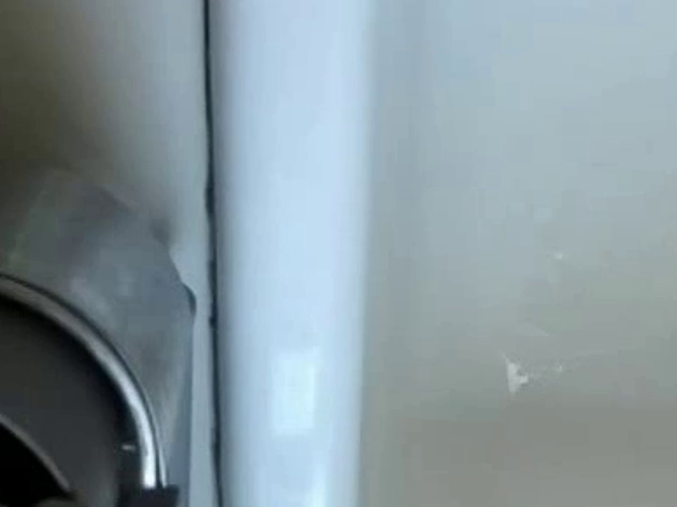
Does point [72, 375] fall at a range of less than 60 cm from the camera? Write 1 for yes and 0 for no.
1
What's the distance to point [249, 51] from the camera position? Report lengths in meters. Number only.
0.365
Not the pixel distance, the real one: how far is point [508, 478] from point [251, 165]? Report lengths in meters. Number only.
0.319
